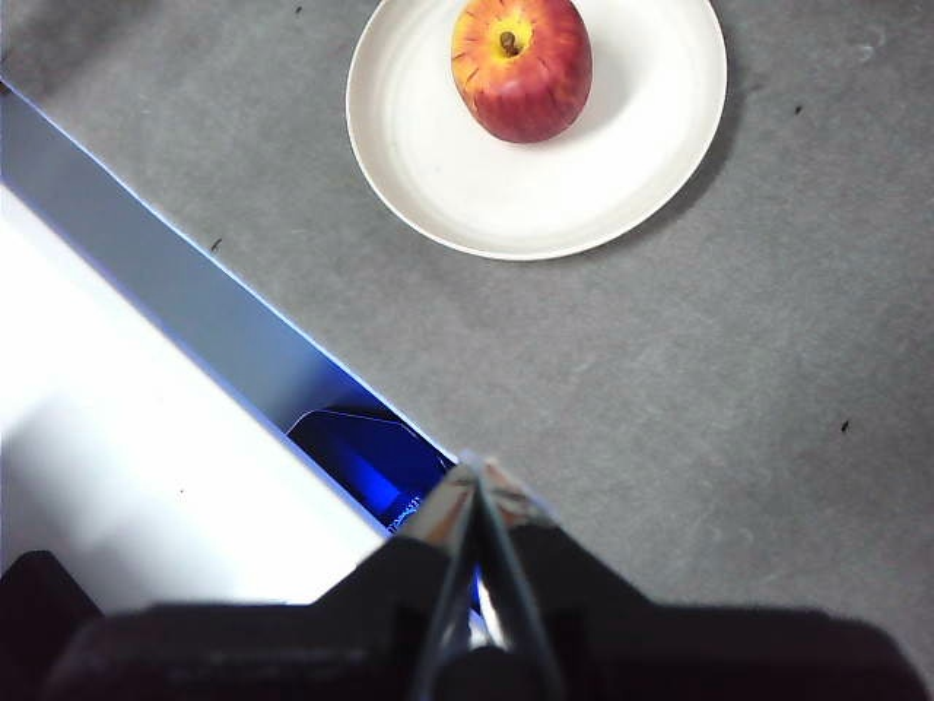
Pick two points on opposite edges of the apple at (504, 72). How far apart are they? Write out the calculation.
True span ≈ 6.8 cm
Edge pixels: (451, 72), (591, 72)
Span in pixels = 591 − 451 = 140 px
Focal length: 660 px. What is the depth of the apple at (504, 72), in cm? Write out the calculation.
Distance from the camera = focal length × true span ÷ span in pixels = 660 × 6.8 ÷ 140 = 32.1 cm
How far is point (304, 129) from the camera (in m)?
0.395
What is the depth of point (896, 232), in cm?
32.2
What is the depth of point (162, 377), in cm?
37.0
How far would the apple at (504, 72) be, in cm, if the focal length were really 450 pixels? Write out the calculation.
Distance from the camera = focal length × true span ÷ span in pixels = 450 × 6.8 ÷ 140 = 21.9 cm
